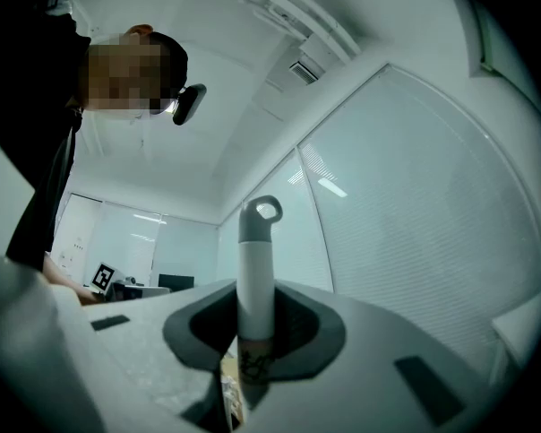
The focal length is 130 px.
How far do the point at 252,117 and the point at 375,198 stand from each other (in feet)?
7.653

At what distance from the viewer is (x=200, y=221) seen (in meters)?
2.706

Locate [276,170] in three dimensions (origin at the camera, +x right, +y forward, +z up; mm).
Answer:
(70, 1517, 529)

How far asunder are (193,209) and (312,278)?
2760 millimetres

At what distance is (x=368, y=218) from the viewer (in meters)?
0.670

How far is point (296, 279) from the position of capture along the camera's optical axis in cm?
100.1

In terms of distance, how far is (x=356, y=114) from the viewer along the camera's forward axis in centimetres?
77.4

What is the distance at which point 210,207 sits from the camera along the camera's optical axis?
2962mm

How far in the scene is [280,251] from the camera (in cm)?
121.4

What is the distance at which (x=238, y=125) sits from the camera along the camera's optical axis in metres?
2.165

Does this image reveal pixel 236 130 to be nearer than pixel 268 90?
No

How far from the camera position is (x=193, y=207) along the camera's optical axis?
2.734m

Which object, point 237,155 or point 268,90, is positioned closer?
point 268,90

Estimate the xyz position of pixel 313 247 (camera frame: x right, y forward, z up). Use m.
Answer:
(0.311, 0.936, -0.224)

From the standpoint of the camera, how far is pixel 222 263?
7.671 ft

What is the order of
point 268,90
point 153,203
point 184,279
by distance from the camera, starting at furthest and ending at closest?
point 153,203 > point 184,279 > point 268,90

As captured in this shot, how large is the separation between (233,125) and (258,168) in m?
1.090

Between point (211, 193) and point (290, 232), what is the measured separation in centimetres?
265.6

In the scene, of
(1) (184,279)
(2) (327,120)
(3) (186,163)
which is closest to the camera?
(2) (327,120)

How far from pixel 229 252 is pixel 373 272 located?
6.641 feet

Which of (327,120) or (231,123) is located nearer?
(327,120)

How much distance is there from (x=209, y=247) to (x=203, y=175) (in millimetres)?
1861

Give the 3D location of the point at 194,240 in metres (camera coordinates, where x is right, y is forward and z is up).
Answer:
(-1.539, 2.502, -0.502)
